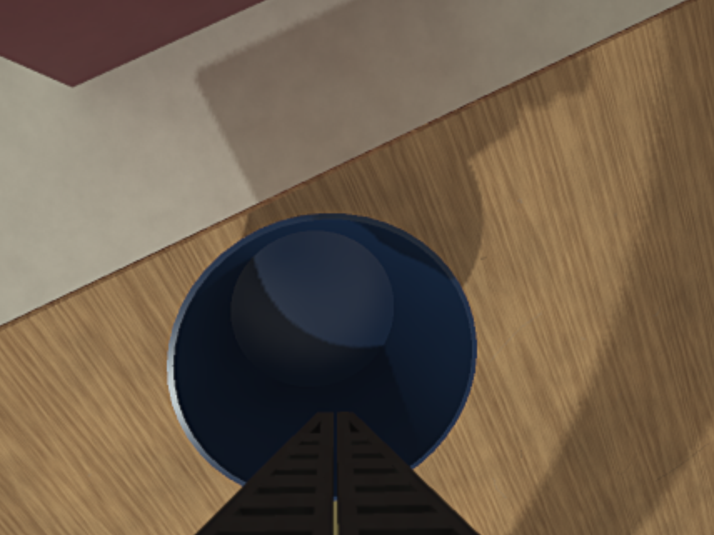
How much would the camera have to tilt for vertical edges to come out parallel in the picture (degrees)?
74 degrees
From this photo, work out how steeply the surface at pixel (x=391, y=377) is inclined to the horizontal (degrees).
77 degrees
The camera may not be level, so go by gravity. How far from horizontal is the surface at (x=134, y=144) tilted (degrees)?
0 degrees
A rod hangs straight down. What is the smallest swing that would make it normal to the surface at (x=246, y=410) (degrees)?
79 degrees
